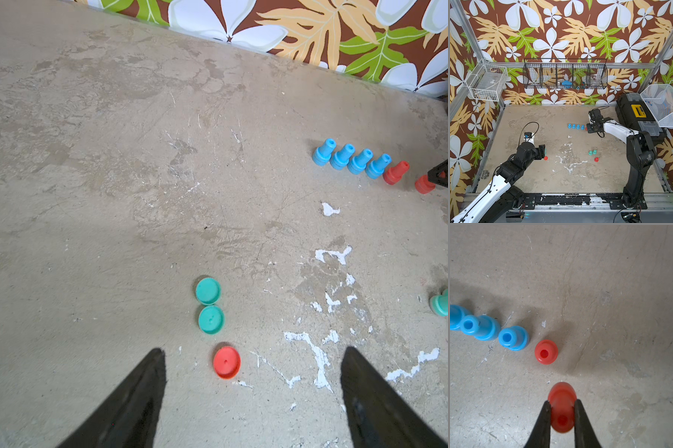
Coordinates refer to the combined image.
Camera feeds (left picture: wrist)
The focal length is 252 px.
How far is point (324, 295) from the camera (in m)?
0.310
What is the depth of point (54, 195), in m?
0.264
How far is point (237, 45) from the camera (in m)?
0.517
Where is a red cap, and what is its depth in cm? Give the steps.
Position in the image: (227, 361)
Opposite edges: (217, 350), (235, 374)
Span in pixels = √((235 − 217)² + (374 − 350)²) = 30 px
Real span ≈ 2.7 cm
Distance from the camera = focal length × real span / span in pixels = 252 × 2.7 / 30 = 22.7 cm
